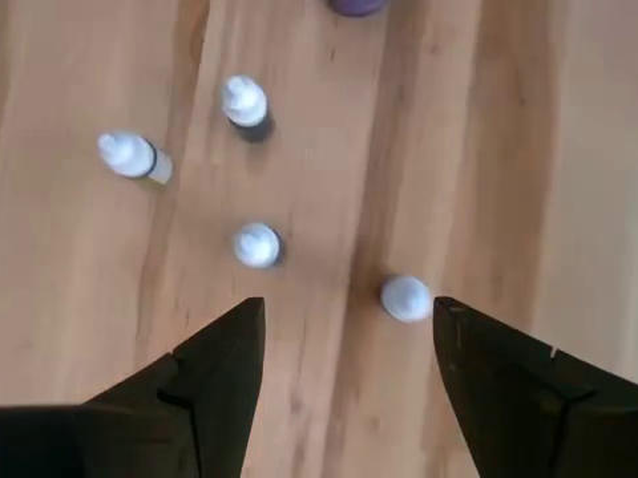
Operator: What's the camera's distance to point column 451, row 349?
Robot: Approximately 9.4 cm.
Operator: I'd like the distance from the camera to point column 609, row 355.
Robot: Approximately 20.2 cm.
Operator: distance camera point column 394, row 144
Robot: Approximately 20.6 cm.
